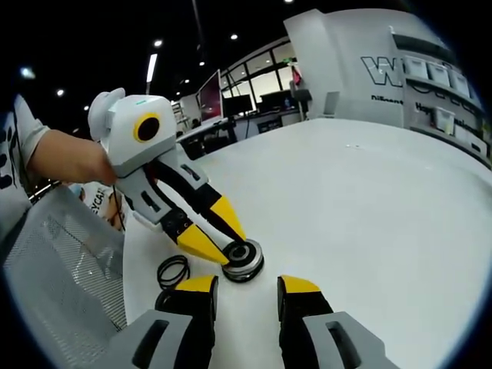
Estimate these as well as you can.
Operator: Looking at this photo, what's the depth of the small round metal wheel near (244, 255) in cm? Leave out the unit.
Robot: 14.3
Operator: Checking: how far is the light strip near (149, 73) from the small round metal wheel near (244, 255) in cm? Leave out the unit.
Robot: 378.3
Operator: How wide do my fingers need to spread to hold the small round metal wheel near (244, 255) in cm? Leave out the unit.
Robot: 3.3
